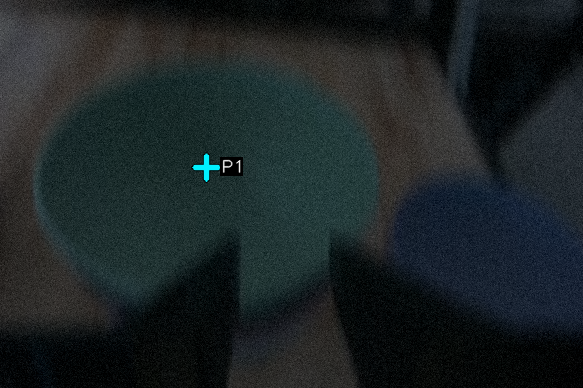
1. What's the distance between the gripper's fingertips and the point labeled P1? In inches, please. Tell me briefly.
I'd put it at 4.9 in.
